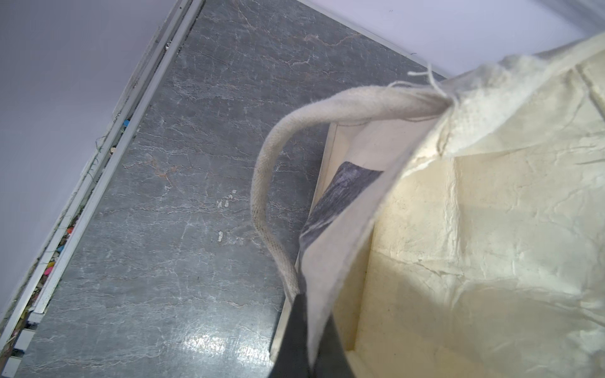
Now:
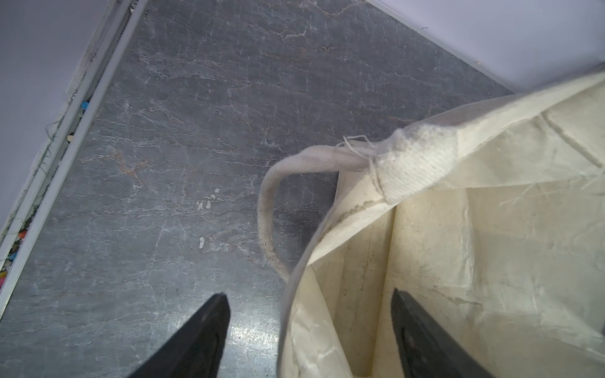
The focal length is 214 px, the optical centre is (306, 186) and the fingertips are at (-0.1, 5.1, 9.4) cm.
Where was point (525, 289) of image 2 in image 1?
[506, 255]
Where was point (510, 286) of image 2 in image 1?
[493, 254]
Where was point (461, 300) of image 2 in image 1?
[443, 271]
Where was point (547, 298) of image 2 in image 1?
[525, 262]
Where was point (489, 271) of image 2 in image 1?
[473, 242]
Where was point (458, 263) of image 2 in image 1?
[442, 237]
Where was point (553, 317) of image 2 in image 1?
[529, 279]
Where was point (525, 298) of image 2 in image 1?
[505, 264]
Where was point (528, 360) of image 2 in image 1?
[504, 318]
